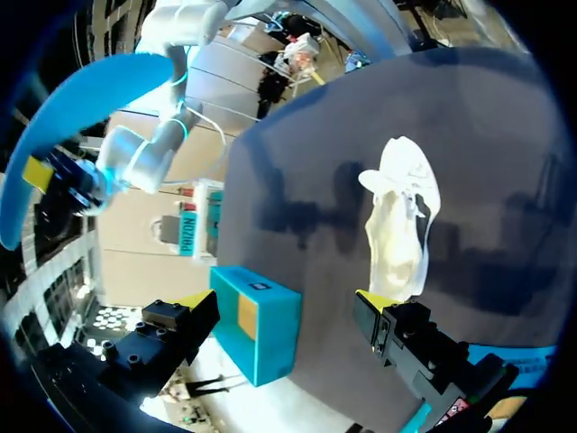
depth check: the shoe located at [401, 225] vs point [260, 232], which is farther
Probably point [260, 232].
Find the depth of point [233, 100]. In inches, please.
Maybe 79.7 in.
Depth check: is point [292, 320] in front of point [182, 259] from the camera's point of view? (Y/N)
Y
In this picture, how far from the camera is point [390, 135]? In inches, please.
13.1 in, roughly.
